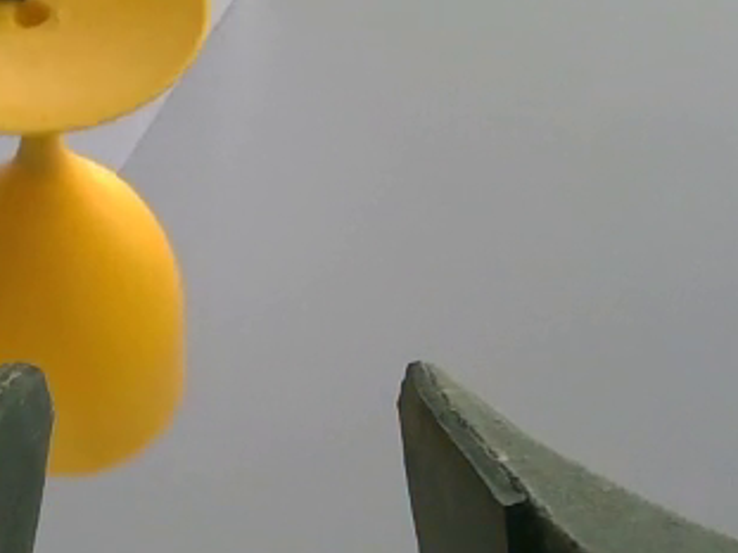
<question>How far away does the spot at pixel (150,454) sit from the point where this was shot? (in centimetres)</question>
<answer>75 cm.</answer>
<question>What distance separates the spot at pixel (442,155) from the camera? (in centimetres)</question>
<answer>75 cm.</answer>
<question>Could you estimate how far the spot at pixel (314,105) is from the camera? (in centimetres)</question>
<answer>82 cm.</answer>
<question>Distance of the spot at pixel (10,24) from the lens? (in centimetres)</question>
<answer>18 cm.</answer>
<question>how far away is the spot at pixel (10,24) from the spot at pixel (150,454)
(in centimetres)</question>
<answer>61 cm.</answer>
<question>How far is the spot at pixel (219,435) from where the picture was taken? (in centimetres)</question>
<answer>74 cm.</answer>
